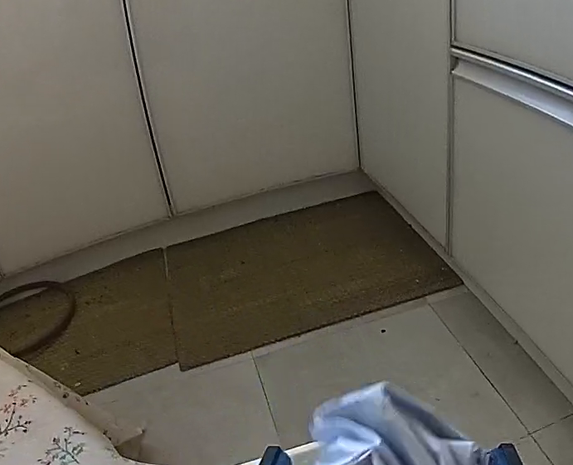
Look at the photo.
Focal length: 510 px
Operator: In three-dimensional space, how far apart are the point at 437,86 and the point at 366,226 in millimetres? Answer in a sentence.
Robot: The point at 437,86 and the point at 366,226 sit about 414 mm from each other.
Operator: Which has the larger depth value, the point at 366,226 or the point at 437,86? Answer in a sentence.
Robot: Between the point at 366,226 and the point at 437,86, the more distant from the lens is the point at 366,226.
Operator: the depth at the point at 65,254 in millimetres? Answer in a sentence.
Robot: The distance from the camera to the point at 65,254 is 1007 mm.
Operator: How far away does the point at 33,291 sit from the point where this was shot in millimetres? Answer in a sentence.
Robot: From the lens, the point at 33,291 is about 1034 mm away.
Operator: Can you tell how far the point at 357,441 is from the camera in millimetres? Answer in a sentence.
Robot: The point at 357,441 lies at roughly 101 mm from the camera.
